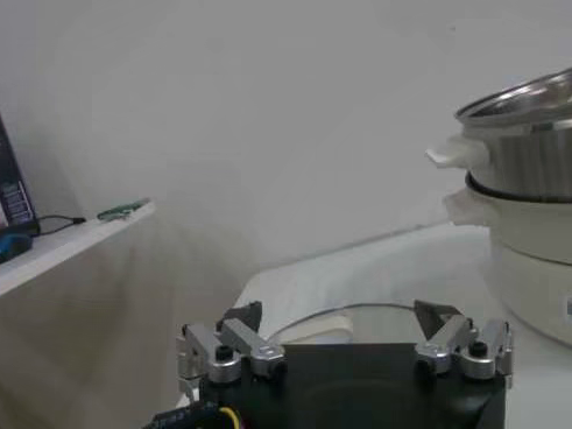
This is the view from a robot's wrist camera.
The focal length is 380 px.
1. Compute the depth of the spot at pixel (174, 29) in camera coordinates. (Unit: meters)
Close to 0.694 meters.
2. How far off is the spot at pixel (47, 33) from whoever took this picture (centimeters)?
74.2 centimeters from the camera.
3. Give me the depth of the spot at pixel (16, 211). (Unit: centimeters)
Its depth is about 76.6 centimeters.
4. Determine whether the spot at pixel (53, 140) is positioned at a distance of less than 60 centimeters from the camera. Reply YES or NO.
NO
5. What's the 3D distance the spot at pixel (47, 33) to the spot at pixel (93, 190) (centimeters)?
It's about 29.8 centimeters.
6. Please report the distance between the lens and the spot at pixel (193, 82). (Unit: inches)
Around 28.1 inches.
